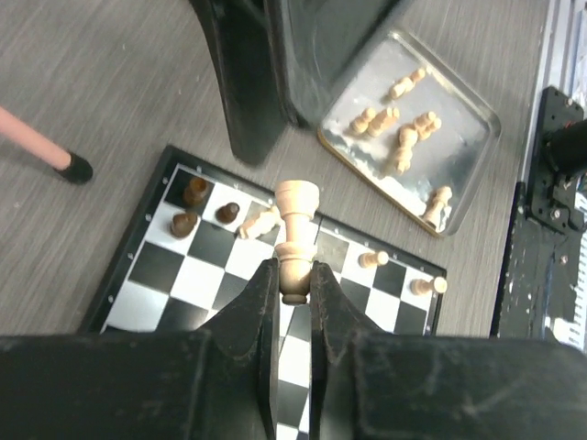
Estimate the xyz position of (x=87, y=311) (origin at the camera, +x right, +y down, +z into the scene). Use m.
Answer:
(-0.141, 0.063, 0.272)

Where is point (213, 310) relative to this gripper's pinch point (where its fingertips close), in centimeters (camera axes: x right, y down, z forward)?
(-5.9, 4.9, 15.0)

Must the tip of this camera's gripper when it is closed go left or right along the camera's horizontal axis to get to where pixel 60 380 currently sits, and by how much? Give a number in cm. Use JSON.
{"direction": "left", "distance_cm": 1.8}

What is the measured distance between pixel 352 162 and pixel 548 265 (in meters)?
0.28

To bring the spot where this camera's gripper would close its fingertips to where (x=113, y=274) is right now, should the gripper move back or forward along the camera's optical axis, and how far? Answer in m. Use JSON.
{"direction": "forward", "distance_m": 0.131}

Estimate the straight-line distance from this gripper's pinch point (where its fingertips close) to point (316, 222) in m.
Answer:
0.20

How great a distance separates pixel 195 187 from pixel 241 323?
217 mm

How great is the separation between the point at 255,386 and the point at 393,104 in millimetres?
412

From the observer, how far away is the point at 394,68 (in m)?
0.44

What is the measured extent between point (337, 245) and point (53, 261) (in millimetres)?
220

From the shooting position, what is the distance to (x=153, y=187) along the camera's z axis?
30.4cm

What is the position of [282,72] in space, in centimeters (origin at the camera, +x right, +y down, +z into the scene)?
(-0.3, -4.3, 11.5)

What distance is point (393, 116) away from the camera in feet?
1.24

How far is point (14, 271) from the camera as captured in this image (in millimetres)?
274

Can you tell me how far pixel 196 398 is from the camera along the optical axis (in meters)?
0.04

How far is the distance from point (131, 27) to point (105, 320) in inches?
9.66

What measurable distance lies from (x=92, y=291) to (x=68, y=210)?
63 millimetres

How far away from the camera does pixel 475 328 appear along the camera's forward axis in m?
0.41

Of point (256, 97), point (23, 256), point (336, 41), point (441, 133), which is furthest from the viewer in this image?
point (441, 133)

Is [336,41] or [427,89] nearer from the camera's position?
[336,41]

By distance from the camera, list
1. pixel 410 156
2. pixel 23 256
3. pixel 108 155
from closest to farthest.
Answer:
pixel 23 256
pixel 108 155
pixel 410 156

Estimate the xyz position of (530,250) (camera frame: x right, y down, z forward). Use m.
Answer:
(0.277, 0.036, 0.456)

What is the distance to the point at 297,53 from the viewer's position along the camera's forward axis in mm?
115

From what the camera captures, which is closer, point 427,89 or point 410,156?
point 410,156

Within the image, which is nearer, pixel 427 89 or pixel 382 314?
pixel 382 314

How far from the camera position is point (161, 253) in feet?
0.97

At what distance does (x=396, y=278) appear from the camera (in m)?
0.36
